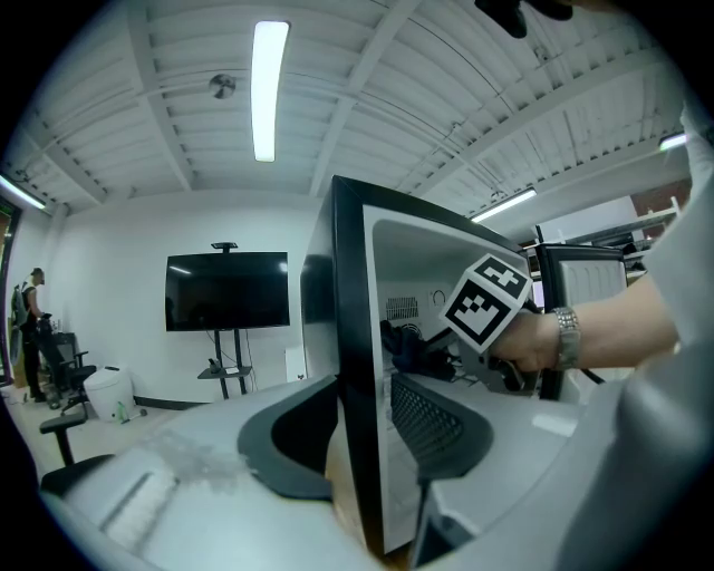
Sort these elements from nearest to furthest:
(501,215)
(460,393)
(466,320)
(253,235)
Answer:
(460,393) < (466,320) < (253,235) < (501,215)

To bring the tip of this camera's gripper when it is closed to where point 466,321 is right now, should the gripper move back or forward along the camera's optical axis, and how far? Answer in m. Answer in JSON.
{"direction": "forward", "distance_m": 0.047}

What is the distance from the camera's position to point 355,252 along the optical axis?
105mm

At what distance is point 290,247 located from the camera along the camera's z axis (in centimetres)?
198.5

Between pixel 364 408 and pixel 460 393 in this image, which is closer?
pixel 460 393

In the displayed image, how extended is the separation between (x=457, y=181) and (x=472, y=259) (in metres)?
2.736

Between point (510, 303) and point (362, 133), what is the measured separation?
211.2 centimetres

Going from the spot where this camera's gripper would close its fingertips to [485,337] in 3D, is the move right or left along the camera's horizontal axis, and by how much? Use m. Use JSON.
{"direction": "right", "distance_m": 0.111}

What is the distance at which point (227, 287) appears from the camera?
50.68 inches

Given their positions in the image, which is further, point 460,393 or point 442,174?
point 442,174

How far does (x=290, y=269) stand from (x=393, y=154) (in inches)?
74.32

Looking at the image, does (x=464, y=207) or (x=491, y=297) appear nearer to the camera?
(x=491, y=297)

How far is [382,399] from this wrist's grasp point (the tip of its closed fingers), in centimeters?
3.0

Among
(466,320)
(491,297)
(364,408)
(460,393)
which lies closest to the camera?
(460,393)

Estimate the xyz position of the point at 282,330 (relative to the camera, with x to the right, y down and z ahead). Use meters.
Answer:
(-0.910, 0.461, 1.776)

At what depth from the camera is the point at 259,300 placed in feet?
4.525

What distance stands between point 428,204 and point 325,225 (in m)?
0.098

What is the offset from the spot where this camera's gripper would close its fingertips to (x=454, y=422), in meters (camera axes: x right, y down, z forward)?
(0.027, -0.003, -0.060)

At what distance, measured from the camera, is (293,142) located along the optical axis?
4.581ft

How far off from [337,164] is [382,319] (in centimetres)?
223.8

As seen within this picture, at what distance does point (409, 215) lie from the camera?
0.131 m

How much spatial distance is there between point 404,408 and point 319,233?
0.137 meters

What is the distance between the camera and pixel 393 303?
14.20 inches

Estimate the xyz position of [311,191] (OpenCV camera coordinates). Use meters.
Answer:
(-0.713, -1.374, 2.091)

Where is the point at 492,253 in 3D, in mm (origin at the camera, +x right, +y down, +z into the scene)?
(191, -54, 212)

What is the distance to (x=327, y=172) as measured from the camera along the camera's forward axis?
6.362ft

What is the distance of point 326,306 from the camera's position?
0.119 metres
